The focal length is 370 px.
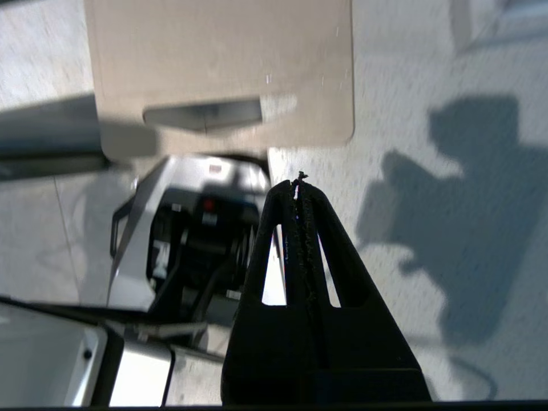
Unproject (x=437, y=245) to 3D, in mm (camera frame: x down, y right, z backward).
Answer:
(37, 152, -349)

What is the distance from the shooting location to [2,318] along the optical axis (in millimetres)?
347

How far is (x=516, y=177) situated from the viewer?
356 mm

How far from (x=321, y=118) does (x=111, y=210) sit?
1184 millimetres

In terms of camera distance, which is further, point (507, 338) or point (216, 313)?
point (216, 313)

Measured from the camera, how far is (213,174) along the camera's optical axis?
1038 millimetres

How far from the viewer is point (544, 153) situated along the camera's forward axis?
0.360 meters

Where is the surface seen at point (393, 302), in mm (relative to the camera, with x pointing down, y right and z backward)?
(93, 113, -356)

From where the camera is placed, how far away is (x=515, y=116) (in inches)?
14.19

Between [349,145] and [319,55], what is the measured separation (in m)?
0.089

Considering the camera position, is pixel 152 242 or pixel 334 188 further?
pixel 152 242

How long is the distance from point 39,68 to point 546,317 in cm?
55.6

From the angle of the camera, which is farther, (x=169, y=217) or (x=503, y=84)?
(x=169, y=217)

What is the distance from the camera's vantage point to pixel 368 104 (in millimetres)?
364

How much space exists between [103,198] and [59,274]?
1.168 ft

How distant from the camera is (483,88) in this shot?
1.184 feet

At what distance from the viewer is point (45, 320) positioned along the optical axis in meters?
0.364

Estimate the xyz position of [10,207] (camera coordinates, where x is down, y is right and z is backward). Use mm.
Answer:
(8, -1030, -1396)

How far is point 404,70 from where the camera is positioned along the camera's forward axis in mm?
365

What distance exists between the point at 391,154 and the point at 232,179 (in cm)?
71.8

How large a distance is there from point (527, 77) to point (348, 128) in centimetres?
17.6
